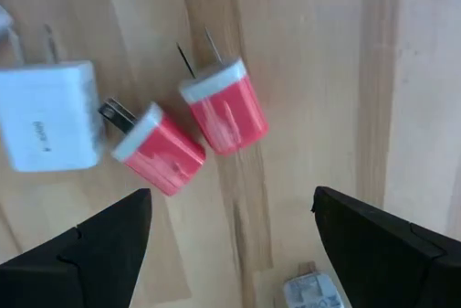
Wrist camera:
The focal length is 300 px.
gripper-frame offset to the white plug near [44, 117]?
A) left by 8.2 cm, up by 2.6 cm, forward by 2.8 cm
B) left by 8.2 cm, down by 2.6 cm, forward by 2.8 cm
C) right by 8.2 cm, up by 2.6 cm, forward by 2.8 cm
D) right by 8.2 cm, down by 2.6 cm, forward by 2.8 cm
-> A
